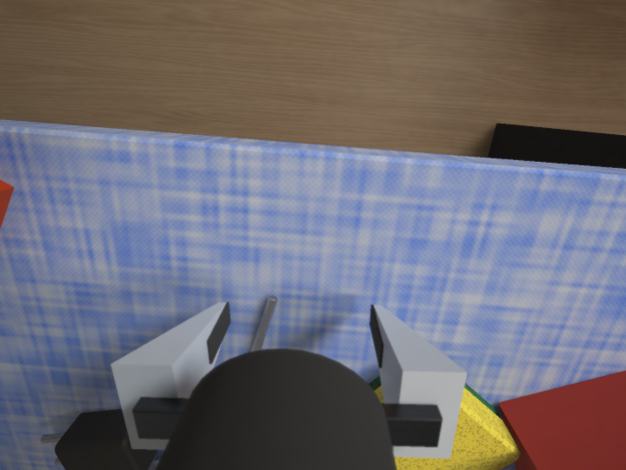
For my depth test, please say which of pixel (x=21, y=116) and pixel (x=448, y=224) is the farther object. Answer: Pixel (x=21, y=116)
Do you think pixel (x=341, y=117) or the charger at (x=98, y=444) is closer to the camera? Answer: The charger at (x=98, y=444)
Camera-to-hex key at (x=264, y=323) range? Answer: 17.1 cm
